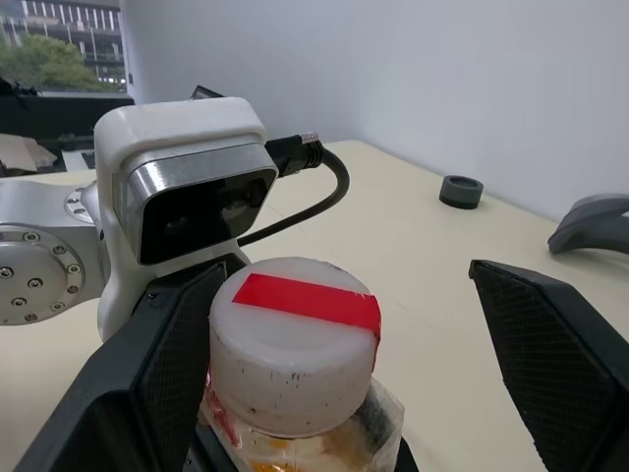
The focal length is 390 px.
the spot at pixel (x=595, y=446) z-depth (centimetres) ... 6
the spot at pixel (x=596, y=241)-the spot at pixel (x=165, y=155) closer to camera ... spot at pixel (x=165, y=155)
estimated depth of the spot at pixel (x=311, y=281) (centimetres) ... 10
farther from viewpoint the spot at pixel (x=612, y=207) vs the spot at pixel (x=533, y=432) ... spot at pixel (x=612, y=207)
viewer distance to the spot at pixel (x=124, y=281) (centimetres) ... 14
